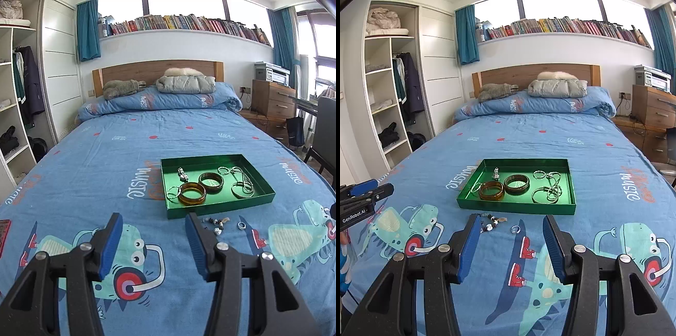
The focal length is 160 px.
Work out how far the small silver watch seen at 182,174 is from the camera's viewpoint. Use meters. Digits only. 0.473
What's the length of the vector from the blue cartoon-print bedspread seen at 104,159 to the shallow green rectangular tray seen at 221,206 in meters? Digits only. 0.468
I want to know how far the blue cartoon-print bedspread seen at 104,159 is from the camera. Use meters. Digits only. 0.598
